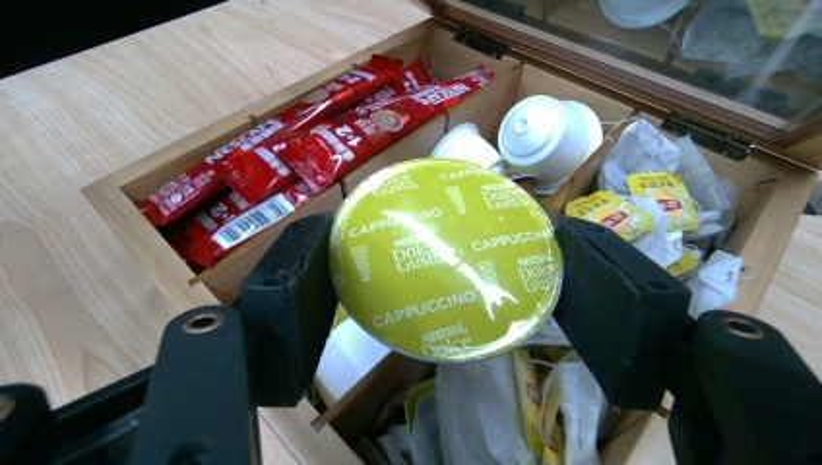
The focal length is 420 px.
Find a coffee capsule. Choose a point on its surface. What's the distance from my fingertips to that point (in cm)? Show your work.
Where the fingertips would meet: at (443, 256), depth ≈ 11.2 cm
Coffee capsule: at (442, 258), depth ≈ 8.3 cm
Forward = object depth − fingertip depth = 8.3 − 11.2 = -2.9 cm
Right of the fingertips ≈ -0.2 cm
Down from the fingertips ≈ -0.1 cm
Total distance = √(forward² + right² + down²) = √((-2.9)² + (-0.2)² + (-0.1)²) = 2.9 cm
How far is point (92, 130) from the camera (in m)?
0.319
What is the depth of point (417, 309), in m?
0.077
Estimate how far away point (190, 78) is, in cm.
36.3
